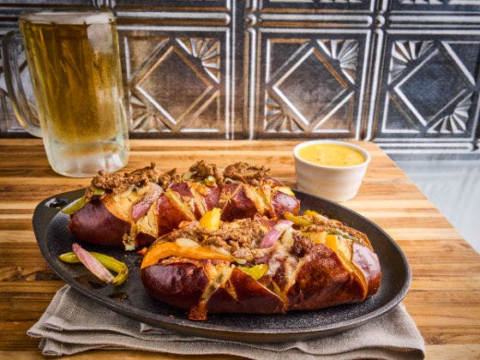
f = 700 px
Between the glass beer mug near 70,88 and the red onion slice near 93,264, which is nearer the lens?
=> red onion slice
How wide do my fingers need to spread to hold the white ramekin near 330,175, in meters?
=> 0.060
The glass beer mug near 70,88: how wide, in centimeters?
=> 10.2
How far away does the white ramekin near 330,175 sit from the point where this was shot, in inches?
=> 24.4
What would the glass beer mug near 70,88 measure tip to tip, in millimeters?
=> 154
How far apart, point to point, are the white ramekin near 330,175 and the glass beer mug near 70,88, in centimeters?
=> 24.5
